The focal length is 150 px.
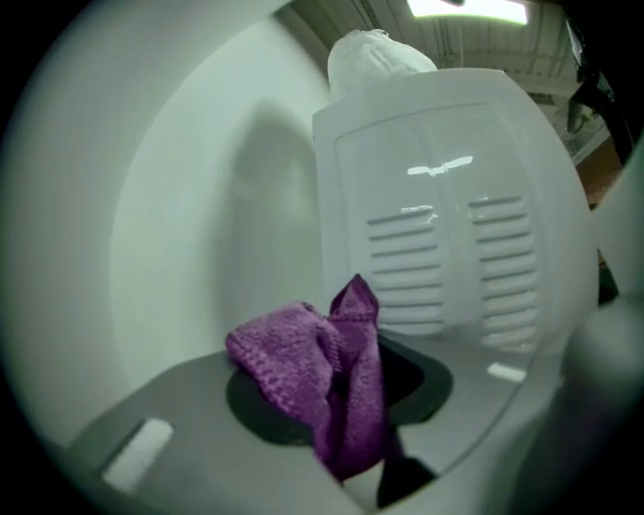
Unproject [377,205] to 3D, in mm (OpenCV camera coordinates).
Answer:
(40, -40, 114)

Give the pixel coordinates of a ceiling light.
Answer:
[468,8]

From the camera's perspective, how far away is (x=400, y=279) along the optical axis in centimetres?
10.4

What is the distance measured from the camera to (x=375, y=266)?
0.113 m

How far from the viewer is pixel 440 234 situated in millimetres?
93

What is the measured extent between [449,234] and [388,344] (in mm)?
84

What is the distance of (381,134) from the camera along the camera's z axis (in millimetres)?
113

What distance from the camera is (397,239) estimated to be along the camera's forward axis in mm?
107

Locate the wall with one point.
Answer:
[171, 231]

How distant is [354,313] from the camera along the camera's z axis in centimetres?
8.2

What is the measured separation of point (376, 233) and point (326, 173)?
7.8cm

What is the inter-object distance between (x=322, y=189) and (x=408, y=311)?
0.129m

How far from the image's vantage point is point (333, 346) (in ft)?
0.233

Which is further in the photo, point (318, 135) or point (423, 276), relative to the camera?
point (318, 135)

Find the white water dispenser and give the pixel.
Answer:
(443, 201)

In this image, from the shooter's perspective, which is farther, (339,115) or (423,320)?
(339,115)

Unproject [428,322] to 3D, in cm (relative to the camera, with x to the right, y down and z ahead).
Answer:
(7.3, 4.8, 9.3)

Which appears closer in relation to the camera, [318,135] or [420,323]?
[420,323]

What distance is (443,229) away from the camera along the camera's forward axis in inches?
3.62

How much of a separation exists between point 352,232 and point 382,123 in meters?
0.112
